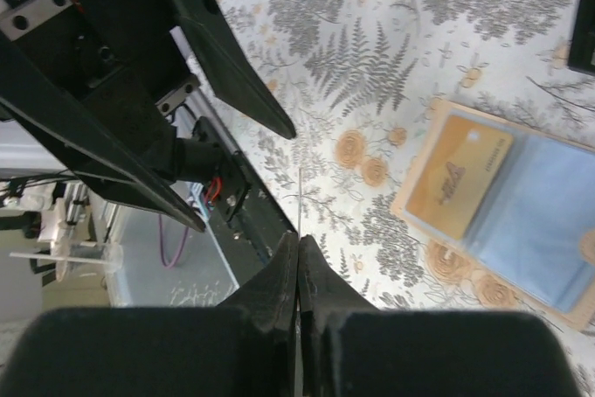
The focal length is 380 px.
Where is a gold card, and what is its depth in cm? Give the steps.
Position in the image: (472, 145)
Opposite edges: (432, 226), (483, 124)
Size in the image = sqrt((483 - 432)**2 + (226 - 124)**2) = 114 px
Real size ~ 8.6 cm
Depth = focal length * real size / size in the image = 380 * 8.6 / 114 = 28.7 cm
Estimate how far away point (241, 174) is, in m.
0.52
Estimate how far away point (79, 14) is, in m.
0.18
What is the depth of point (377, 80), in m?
0.37
